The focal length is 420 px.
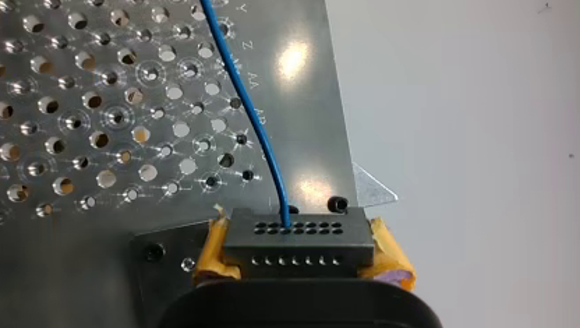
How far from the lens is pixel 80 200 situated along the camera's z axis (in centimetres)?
20.9

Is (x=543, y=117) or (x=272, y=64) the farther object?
(x=543, y=117)

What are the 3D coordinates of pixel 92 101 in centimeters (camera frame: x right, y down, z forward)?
(-9.9, -3.1, 21.3)

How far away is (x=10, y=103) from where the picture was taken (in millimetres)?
204

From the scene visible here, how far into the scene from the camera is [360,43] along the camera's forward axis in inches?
11.14

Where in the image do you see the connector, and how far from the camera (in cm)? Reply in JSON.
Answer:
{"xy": [297, 240], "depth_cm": 11.3}

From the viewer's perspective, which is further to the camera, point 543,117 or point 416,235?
point 543,117

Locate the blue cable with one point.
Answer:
(246, 101)

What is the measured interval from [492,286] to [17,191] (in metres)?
0.306

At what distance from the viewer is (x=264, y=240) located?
113 mm

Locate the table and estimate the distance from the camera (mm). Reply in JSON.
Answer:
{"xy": [78, 122], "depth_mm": 211}

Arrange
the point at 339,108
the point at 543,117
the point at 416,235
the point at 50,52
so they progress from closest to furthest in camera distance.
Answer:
the point at 50,52, the point at 339,108, the point at 416,235, the point at 543,117

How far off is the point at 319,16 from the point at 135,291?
0.181 m

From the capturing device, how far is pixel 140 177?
8.52 inches

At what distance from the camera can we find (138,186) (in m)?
0.216

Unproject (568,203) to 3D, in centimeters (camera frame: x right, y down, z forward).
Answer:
(21.6, 3.0, 32.5)

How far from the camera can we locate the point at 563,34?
33.0 centimetres

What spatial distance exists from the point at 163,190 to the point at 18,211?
67 mm

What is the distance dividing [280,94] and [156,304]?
13.0 cm

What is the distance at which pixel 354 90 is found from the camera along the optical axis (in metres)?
0.279
